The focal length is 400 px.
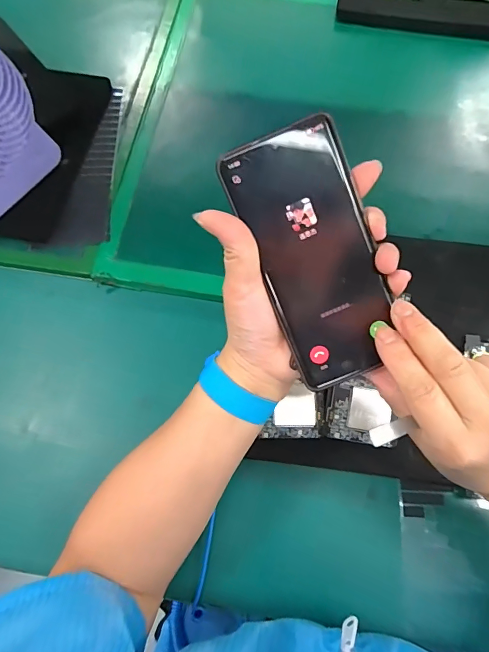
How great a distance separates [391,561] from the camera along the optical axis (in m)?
0.365

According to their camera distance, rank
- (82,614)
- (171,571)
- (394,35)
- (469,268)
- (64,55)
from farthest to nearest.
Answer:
(64,55)
(394,35)
(469,268)
(171,571)
(82,614)

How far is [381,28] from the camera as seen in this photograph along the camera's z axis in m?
0.585

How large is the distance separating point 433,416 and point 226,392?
138mm

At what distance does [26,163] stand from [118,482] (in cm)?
36.5

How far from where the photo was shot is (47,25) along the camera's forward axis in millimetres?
1088

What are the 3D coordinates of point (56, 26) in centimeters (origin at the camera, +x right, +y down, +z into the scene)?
(-48.4, -77.1, 110.3)

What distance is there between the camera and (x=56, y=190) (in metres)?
0.491

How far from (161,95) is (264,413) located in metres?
0.455

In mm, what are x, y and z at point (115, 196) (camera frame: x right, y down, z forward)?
(-151, -151, 491)

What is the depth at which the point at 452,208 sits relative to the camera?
20.08 inches

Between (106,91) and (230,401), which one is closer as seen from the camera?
(230,401)

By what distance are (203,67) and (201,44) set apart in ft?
0.121

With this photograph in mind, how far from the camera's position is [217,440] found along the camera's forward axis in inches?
11.47

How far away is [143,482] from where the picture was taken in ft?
0.970

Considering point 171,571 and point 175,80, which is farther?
point 175,80

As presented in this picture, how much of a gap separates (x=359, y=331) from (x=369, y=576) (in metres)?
0.262

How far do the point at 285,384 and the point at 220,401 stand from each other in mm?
49

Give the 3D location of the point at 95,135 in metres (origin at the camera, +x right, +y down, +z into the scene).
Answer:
(-0.188, -0.241, 0.533)

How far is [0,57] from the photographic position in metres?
0.387

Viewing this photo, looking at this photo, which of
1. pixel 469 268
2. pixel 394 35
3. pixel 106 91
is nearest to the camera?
pixel 469 268

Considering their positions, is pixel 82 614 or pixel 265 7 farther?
pixel 265 7

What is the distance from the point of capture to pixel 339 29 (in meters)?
0.588
